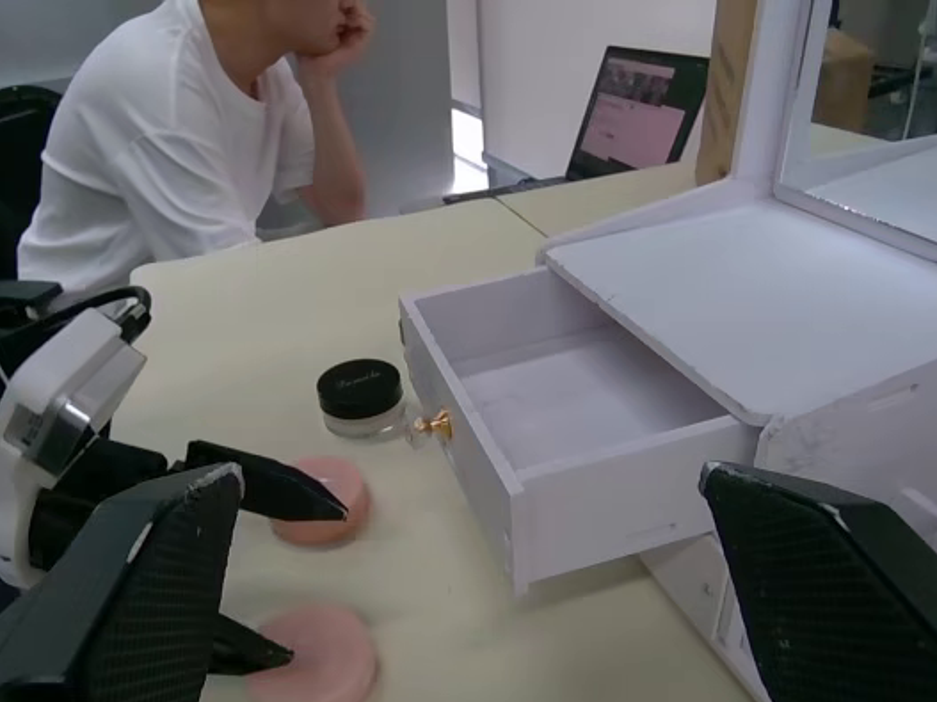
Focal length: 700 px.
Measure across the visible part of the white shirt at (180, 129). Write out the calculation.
Physical size ≈ 39.4 cm
Endpoints: (43, 176), (299, 90)
Apparent size = √((299 − 43)² + (176 − 90)²) = 270 px
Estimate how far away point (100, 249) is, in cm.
99.2
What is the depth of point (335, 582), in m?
0.339
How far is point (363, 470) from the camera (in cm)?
40.8
